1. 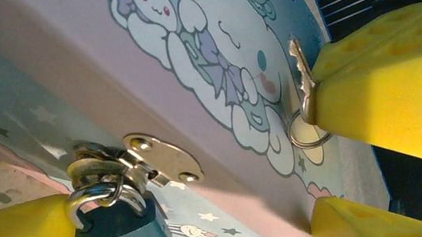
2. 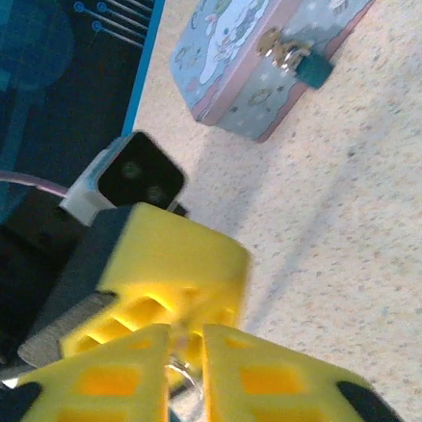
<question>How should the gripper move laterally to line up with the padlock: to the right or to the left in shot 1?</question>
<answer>Left.</answer>
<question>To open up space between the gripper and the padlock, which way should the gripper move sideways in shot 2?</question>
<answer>Left.</answer>
